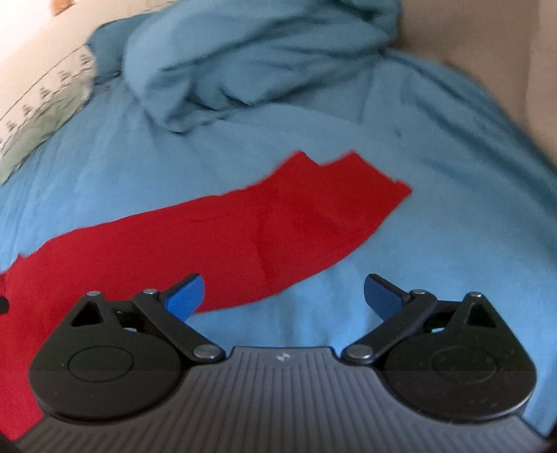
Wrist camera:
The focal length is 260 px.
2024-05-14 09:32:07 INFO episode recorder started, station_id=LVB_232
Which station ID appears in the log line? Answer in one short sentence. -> The station ID is LVB_232.
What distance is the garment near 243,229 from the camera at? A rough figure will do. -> 0.22 metres.
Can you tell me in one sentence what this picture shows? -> A piece of red fabric lies stretched out on a larger blue cloth, with more bunched-up blue fabric behind it and the black gripper in the foreground.
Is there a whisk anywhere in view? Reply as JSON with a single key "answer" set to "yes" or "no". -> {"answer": "no"}
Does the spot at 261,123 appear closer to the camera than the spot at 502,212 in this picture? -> No.
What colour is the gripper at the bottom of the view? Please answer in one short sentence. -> The gripper is black.
